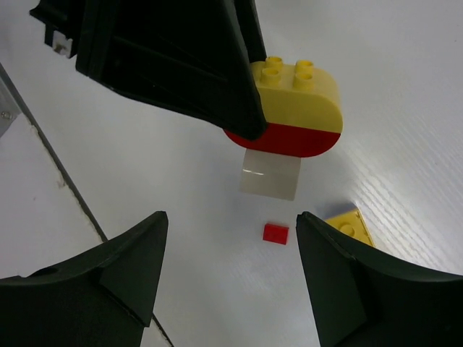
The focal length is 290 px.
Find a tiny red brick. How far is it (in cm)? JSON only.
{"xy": [275, 233], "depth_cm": 28.3}
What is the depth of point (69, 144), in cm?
37.2
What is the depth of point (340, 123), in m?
0.14
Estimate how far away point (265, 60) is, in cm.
14.8
